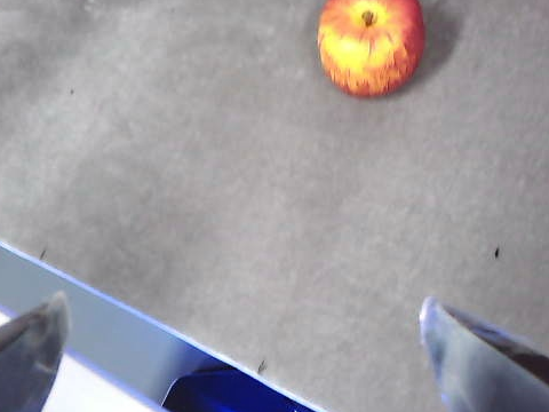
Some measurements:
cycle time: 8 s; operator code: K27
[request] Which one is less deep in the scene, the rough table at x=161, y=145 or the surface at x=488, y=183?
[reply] The surface at x=488, y=183.
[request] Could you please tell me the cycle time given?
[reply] It is 8 s.
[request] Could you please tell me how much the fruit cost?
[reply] I'm sorry, but the photo can't tell me its price.
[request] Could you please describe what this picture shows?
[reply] A red and yellow apple sits on a grey surface, with gripper fingers at the lower left and right edges and something dark blue at the bottom.
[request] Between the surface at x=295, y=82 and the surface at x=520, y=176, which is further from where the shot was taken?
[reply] The surface at x=295, y=82.
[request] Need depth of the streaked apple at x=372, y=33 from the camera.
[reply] Approx. 32.4 cm.
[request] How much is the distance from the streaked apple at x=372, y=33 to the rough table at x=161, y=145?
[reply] Approx. 19.3 cm.
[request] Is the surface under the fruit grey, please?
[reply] Yes, it is grey.
